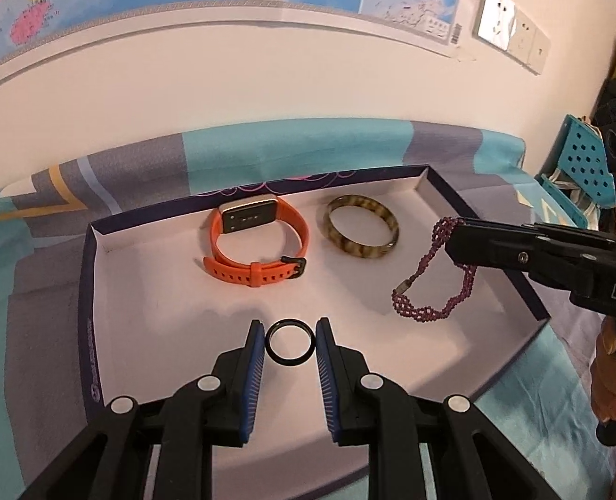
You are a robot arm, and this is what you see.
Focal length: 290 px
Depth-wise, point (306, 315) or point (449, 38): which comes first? Point (306, 315)
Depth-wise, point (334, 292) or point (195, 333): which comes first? Point (195, 333)
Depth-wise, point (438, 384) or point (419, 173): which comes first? Point (438, 384)
